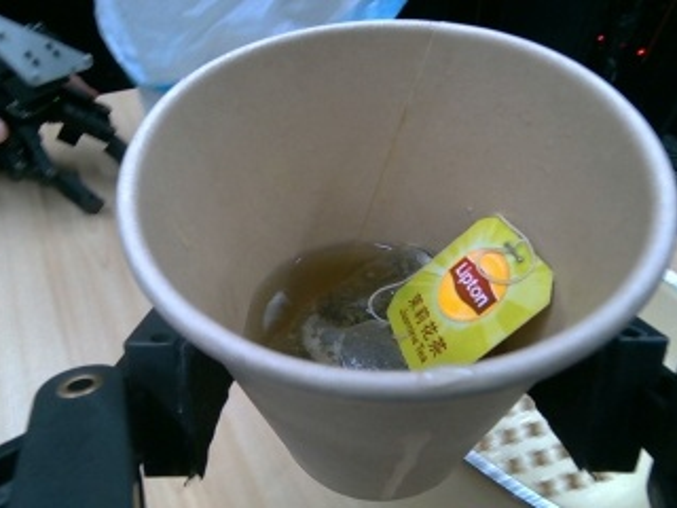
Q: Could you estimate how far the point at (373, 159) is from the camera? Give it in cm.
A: 11.0
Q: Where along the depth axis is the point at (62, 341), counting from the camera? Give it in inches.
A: 12.4
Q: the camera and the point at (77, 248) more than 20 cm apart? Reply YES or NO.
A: YES
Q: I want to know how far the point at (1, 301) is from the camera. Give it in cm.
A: 33.7
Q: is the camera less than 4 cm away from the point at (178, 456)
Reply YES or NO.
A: NO
